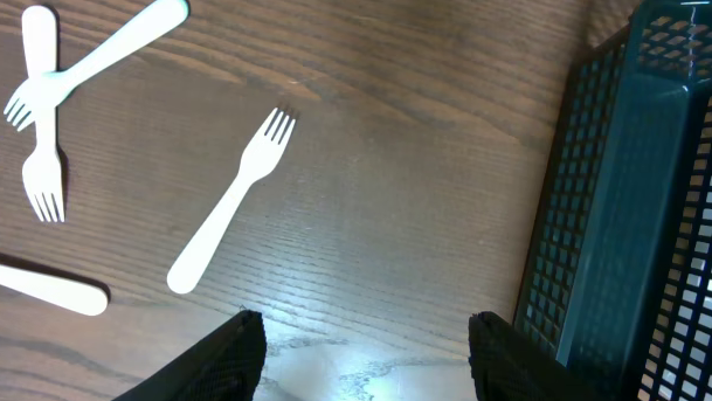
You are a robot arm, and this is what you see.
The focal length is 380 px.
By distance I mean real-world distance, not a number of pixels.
Operator: Length of the straight line joining pixel (398, 329) and pixel (649, 254)? Reply in plain English.
Robot: The 3D distance between pixel (398, 329) and pixel (649, 254) comes to 21.3 cm.
Operator: Quick sanity check: pixel (474, 170) more than 17 cm out from the camera? (yes/no)
Robot: yes
Operator: How far do you reckon pixel (303, 330) is from pixel (647, 322)? Reply in plain English.
Robot: A string stretched from pixel (303, 330) to pixel (647, 322) would measure 27.7 cm.
Operator: What distance is pixel (647, 322) from the camera at? Reply in plain English.
Robot: In this image, the depth of pixel (647, 322) is roughly 30.1 cm.
Operator: Distance of pixel (91, 365) relative to pixel (96, 279)? Reply in plain English.
Robot: The vector from pixel (96, 279) to pixel (91, 365) has a length of 6.9 cm.
Operator: From the camera, how far is pixel (398, 329)? Reply in plain English.
Robot: Pixel (398, 329) is at a depth of 30.8 cm.
Operator: what depth is pixel (96, 279) at
Reply in plain English.
Robot: Seen from the camera, pixel (96, 279) lies at a depth of 29.7 cm.
